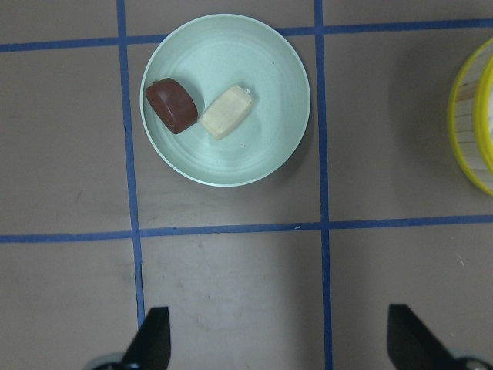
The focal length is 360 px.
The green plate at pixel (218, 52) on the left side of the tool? yes
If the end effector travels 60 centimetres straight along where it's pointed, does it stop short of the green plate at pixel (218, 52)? no
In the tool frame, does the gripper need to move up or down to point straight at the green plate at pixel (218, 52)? up
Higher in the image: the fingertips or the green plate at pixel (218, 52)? the green plate at pixel (218, 52)
